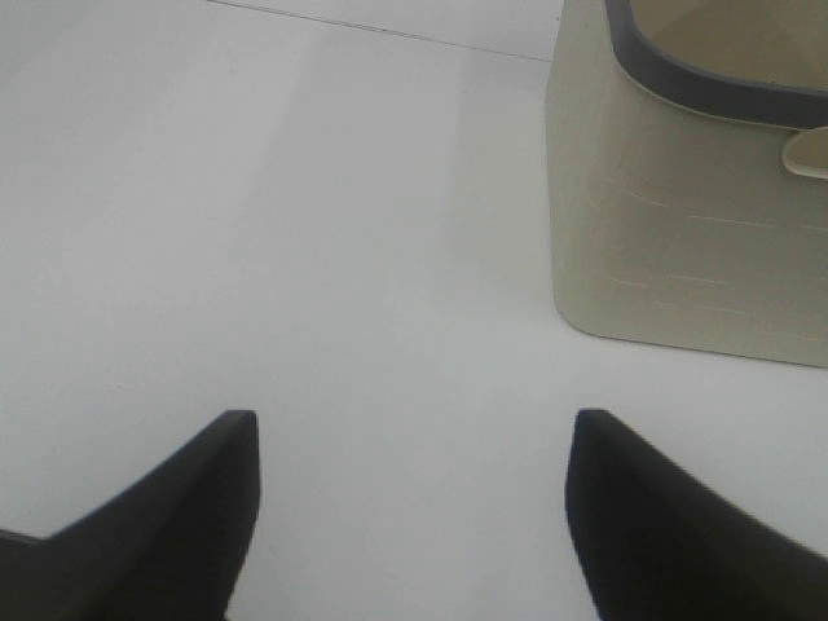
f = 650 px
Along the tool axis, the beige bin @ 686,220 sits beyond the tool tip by 24.0 cm.
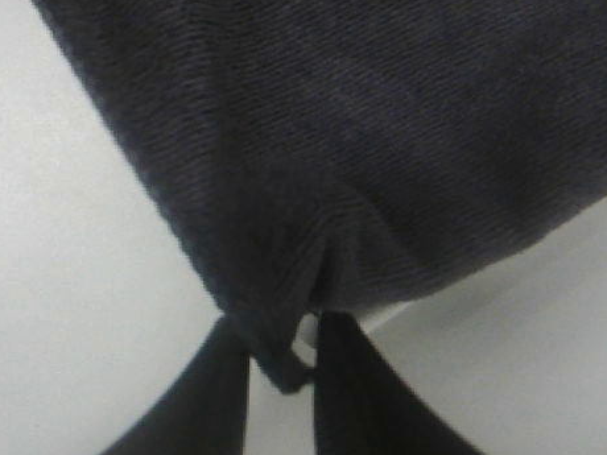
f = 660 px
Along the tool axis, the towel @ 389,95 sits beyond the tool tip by 2.8 cm.
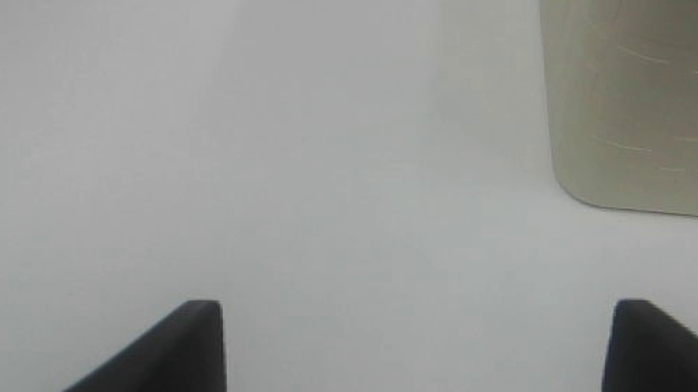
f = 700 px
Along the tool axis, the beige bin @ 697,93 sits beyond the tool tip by 24.8 cm.
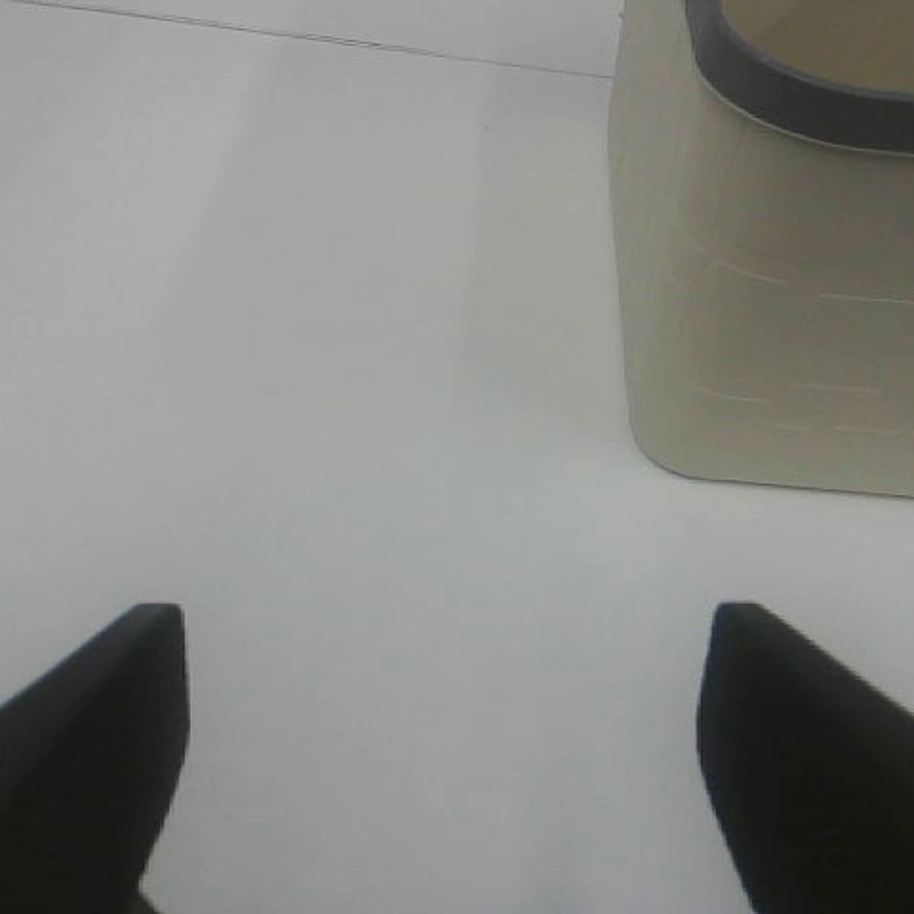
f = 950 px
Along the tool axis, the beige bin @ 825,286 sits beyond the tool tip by 23.9 cm.
